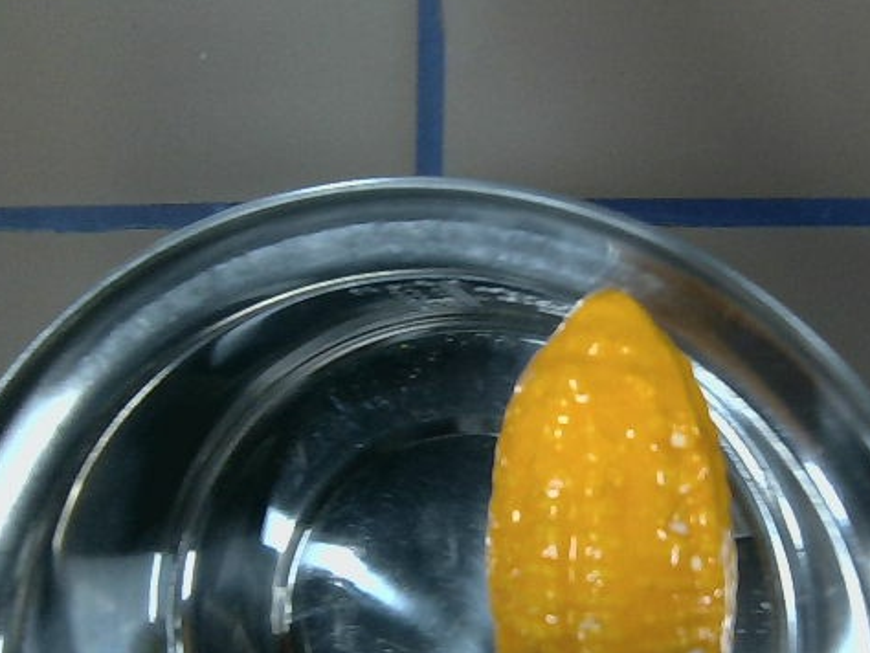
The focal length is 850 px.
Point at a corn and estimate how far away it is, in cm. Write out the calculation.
Pixel: (612, 565)
Edges: (489, 576), (733, 576)
Apparent size = 733 - 489 = 244 px
Real size ≈ 3.8 cm
Distance = focal length · real size / apparent size = 850 · 3.8 / 244 = 13.2 cm
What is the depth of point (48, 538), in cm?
20.3
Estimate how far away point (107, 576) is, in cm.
22.2
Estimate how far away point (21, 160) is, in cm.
32.2
